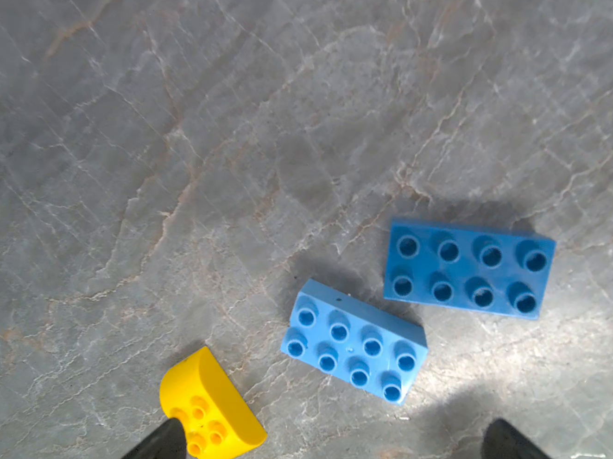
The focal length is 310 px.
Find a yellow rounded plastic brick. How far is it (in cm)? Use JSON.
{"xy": [213, 406], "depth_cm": 16.7}
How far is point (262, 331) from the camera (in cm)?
17.3
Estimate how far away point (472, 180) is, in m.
0.137
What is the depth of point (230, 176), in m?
0.155
